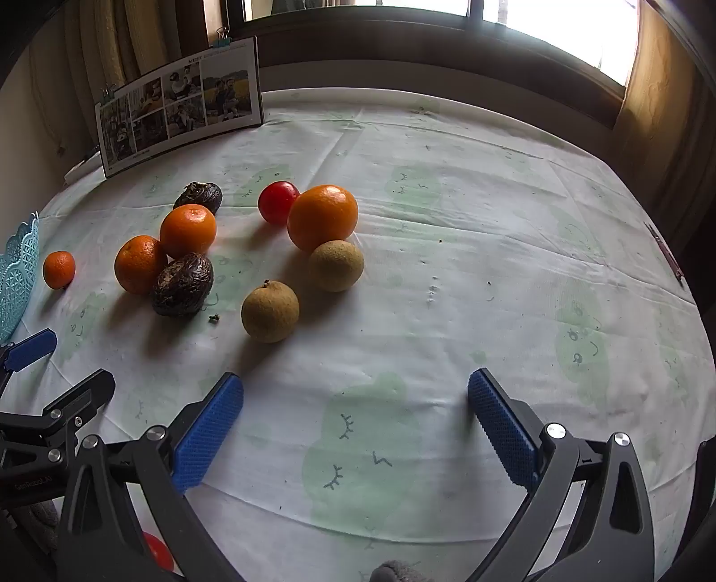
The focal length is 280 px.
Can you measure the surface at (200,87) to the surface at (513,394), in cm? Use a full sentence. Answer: A straight line from the surface at (200,87) to the surface at (513,394) would be 46.6 centimeters long.
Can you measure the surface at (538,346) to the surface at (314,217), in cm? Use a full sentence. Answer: A straight line from the surface at (538,346) to the surface at (314,217) would be 13.6 centimeters long.
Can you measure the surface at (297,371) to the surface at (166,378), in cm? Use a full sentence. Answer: A straight line from the surface at (297,371) to the surface at (166,378) would be 7.2 centimeters long.
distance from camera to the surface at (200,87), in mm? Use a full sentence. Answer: The surface at (200,87) has a depth from the camera of 252 millimeters.
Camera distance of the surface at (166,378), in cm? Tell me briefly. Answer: The surface at (166,378) is at a depth of 11.1 centimeters.
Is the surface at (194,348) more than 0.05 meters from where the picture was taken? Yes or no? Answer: Yes.
